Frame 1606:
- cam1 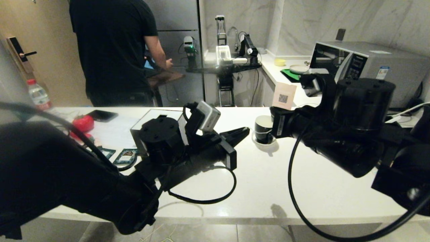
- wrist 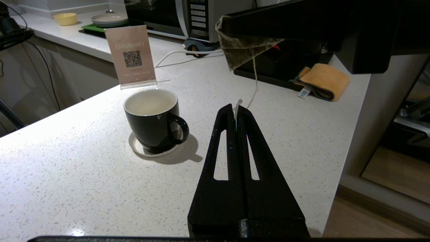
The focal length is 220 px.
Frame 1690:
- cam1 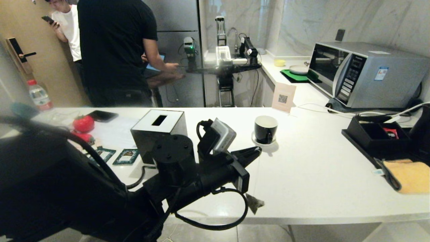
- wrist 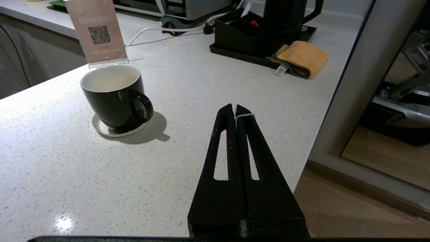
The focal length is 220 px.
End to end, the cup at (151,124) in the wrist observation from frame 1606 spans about 4.7 inches.
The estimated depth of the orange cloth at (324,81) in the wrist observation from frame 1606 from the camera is 22.4 inches.
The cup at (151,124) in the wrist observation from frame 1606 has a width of 3.3 inches.
